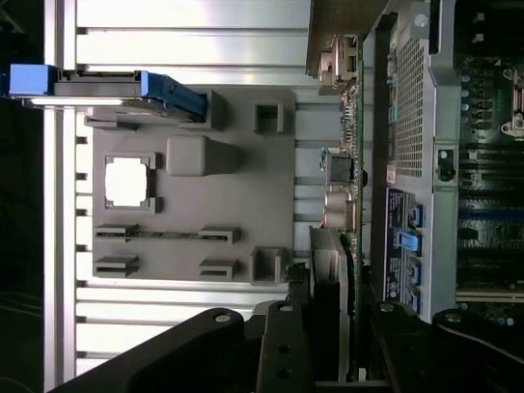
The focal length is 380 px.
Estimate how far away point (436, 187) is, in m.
0.239
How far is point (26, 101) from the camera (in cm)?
27.0
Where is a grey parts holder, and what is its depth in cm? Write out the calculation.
Pixel: (215, 218)
Edges: (94, 183), (294, 186)
Apparent size = sqrt((294 - 94)^2 + (186 - 183)^2) = 200 px
Actual size: about 21.5 cm
Depth = focal length * actual size / apparent size = 380 * 21.5 / 200 = 40.9 cm
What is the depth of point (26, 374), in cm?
130.1
